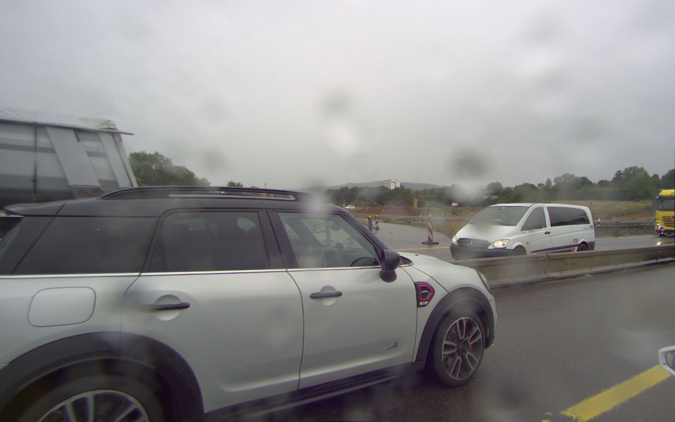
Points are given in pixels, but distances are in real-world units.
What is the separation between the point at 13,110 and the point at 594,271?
13.6 meters

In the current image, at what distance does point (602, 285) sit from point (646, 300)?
56.0 inches

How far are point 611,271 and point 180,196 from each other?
1147cm

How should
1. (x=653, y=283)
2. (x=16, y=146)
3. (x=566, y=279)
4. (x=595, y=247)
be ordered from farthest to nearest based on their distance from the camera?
1. (x=595, y=247)
2. (x=566, y=279)
3. (x=653, y=283)
4. (x=16, y=146)

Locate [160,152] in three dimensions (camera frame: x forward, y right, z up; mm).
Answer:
(7598, -3945, 1281)

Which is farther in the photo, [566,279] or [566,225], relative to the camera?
[566,225]

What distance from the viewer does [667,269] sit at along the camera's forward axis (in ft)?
31.8

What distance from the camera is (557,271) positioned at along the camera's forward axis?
818 cm

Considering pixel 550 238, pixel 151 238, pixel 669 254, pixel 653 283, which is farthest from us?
pixel 669 254

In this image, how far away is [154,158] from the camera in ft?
24.7

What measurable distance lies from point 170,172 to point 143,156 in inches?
24.4

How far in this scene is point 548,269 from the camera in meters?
8.17

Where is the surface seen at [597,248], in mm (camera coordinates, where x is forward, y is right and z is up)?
(9547, 7112, -924)

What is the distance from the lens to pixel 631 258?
1081cm

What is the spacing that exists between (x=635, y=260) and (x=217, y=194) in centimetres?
1292

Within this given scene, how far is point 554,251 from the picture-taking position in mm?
8326

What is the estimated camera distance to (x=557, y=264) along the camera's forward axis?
334 inches

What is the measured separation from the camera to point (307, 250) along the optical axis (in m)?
2.40

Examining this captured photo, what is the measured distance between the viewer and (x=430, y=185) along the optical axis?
17.6 metres

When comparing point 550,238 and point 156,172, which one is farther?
point 550,238

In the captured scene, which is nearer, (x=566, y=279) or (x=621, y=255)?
(x=566, y=279)

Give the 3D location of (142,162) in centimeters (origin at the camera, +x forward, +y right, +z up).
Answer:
(738, -420, 104)

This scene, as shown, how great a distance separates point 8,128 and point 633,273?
566 inches
